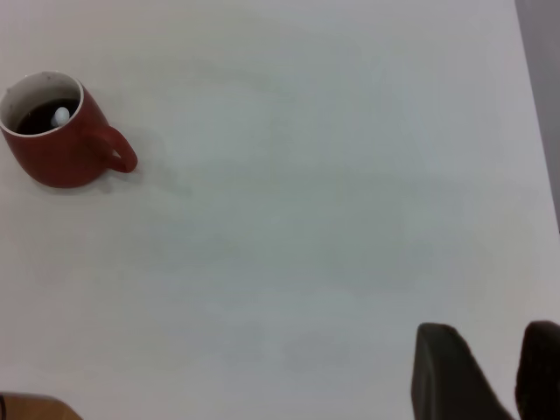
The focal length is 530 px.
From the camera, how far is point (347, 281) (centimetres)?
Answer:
Around 50.7 centimetres.
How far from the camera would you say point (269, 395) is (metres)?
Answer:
Looks like 0.456 metres.
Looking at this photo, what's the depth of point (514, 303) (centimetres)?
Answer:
The depth is 50.0 centimetres.
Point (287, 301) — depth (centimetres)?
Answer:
49.7 centimetres from the camera.
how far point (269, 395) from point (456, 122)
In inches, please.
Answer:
It comes to 14.3 inches.
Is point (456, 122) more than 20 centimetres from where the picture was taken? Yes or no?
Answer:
yes
